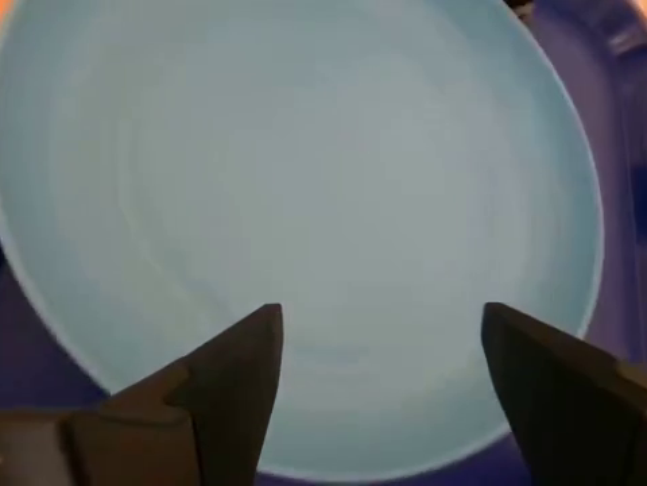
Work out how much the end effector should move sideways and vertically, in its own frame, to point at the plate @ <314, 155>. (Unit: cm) 2.2 left and 2.3 up
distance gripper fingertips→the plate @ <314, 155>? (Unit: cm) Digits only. 11.6
